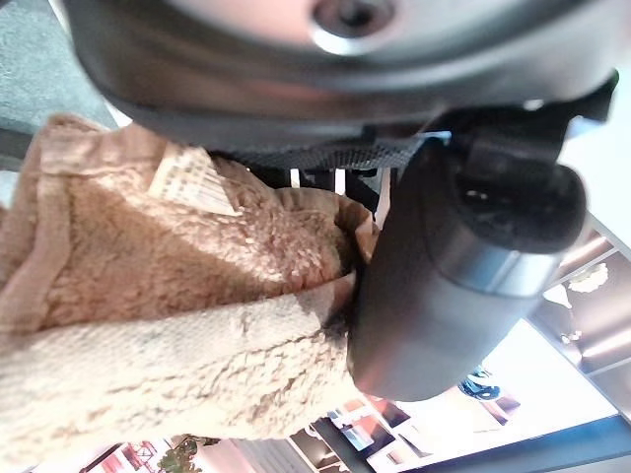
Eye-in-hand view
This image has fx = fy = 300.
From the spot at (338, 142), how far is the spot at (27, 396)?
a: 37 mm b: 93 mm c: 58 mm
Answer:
b
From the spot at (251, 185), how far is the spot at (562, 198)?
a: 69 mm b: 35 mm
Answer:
a
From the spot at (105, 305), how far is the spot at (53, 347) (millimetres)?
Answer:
13 mm
